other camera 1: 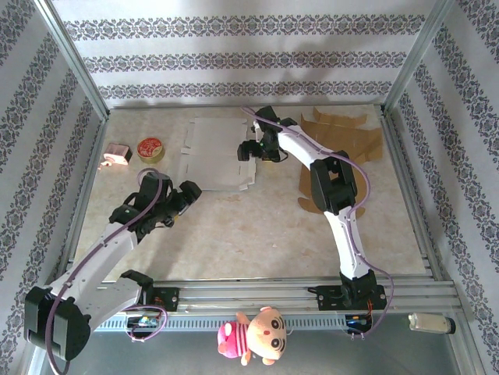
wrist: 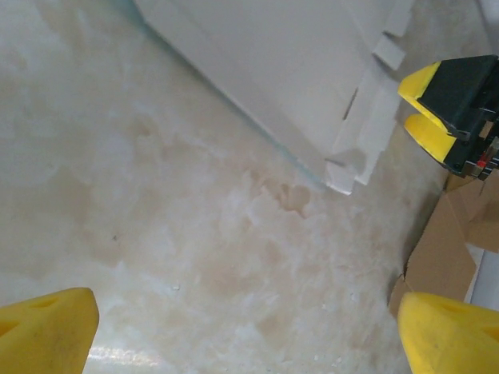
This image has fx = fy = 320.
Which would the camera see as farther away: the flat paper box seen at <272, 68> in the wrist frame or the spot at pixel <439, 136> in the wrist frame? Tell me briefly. The spot at pixel <439, 136> in the wrist frame.
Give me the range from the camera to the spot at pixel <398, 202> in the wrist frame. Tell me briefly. Roughly 40.4 centimetres from the viewpoint.
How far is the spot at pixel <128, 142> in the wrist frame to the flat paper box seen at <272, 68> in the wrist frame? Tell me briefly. They're about 13.0 centimetres apart.
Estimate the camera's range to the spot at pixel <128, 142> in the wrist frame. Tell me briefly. Roughly 18.6 centimetres.
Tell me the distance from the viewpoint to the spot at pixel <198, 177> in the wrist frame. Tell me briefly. Looks like 21.8 centimetres.
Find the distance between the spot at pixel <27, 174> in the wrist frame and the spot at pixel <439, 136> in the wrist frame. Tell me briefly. About 37.6 centimetres, straight-line.
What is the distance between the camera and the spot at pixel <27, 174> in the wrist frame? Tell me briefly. 15.6 centimetres or so.
